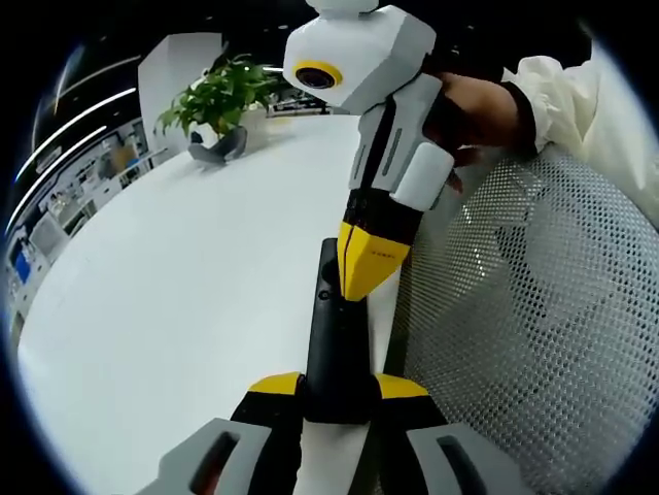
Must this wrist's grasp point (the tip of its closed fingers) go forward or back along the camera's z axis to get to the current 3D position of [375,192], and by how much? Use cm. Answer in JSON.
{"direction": "back", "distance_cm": 2.0}

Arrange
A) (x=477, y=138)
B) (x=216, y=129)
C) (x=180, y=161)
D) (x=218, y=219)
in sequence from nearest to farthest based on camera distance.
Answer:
(x=477, y=138)
(x=218, y=219)
(x=216, y=129)
(x=180, y=161)

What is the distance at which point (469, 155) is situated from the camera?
0.12 metres

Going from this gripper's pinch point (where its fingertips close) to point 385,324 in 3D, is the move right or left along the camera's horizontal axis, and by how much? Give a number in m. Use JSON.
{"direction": "right", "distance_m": 0.035}

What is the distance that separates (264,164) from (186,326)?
0.38m

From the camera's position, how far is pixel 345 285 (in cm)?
12.9

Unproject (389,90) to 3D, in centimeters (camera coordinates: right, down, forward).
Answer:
(2.7, -9.4, 8.8)

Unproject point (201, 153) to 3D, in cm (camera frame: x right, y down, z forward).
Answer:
(-33.5, -26.6, 39.3)

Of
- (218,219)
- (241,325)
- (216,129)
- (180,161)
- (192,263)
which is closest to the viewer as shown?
(241,325)

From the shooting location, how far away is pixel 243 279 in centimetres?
18.4

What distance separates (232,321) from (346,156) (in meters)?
0.41

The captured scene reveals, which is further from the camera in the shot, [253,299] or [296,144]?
[296,144]

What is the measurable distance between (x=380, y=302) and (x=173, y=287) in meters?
0.20

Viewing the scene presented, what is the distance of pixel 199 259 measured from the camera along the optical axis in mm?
204

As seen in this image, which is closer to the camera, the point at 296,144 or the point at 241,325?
the point at 241,325

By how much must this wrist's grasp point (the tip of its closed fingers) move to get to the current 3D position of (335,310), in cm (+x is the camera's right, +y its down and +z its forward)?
(-0.1, -2.1, 0.9)

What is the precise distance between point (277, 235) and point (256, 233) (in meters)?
0.03

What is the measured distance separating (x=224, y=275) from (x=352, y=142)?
1.666ft

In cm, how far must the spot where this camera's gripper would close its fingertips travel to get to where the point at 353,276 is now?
4.5

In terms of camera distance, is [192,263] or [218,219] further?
[218,219]

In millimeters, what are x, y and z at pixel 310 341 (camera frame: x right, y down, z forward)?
(-18, 46, 123)

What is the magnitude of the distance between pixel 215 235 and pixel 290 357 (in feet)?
0.60

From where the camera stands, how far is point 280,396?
7.9cm

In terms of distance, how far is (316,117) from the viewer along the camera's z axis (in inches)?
42.68

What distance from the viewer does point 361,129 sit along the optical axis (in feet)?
0.44

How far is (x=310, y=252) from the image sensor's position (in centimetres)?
20.9

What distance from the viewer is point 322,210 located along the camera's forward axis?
265 millimetres
